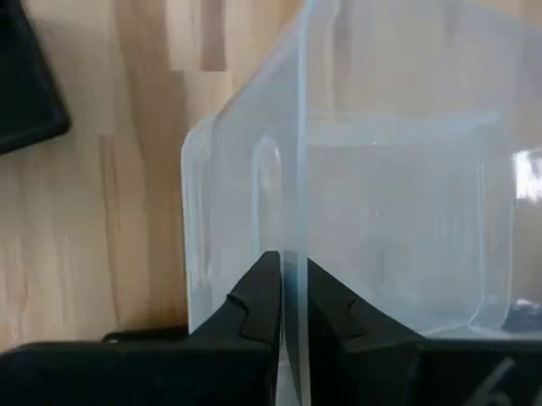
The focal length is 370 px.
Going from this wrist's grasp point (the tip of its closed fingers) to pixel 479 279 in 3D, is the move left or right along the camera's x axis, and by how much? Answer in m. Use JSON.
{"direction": "right", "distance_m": 0.186}

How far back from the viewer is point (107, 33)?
0.871 ft

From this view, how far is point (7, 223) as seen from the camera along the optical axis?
25.8 cm

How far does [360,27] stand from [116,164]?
22.8 cm

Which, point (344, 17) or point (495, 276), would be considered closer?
point (344, 17)

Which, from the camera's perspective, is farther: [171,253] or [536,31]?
[536,31]

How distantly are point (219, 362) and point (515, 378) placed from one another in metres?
0.03

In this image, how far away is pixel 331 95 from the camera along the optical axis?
306mm

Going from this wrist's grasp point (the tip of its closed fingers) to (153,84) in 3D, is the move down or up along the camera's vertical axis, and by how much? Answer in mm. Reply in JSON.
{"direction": "up", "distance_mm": 111}

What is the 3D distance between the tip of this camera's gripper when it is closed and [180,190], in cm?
19.4

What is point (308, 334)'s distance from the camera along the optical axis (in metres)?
0.07

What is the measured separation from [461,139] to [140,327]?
318 mm

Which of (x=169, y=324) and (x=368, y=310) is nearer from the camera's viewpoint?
(x=368, y=310)

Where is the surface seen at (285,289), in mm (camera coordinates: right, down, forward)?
(3, 21, 87)

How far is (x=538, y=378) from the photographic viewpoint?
3.7 cm

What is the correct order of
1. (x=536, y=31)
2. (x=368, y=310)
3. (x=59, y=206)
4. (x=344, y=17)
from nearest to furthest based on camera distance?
(x=368, y=310), (x=59, y=206), (x=344, y=17), (x=536, y=31)

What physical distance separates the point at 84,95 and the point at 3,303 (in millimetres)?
168

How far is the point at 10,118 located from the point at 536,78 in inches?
17.49

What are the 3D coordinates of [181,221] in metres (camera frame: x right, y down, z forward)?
(-0.072, 0.015, 0.287)

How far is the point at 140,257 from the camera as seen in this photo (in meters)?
0.28

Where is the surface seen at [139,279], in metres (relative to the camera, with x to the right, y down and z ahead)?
(-0.104, 0.060, 0.283)

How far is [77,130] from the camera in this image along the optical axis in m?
0.27

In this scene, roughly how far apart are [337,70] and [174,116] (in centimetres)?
13.9

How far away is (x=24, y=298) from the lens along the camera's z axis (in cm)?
26.4

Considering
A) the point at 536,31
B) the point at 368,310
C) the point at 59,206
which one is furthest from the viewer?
the point at 536,31

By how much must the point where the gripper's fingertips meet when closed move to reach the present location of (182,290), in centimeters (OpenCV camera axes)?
(-7.6, 5.1, 18.1)

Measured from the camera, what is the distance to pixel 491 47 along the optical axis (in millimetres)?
336
